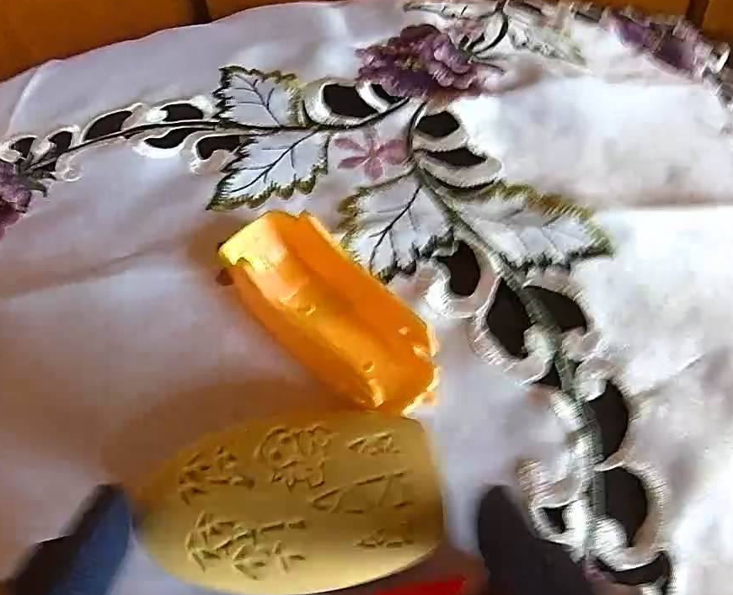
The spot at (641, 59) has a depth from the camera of 0.230 m.
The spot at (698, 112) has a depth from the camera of 0.208 m.
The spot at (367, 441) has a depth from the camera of 0.111 m.
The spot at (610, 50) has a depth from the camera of 0.231 m.
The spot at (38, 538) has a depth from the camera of 0.114 m.
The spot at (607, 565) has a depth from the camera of 0.112 m.
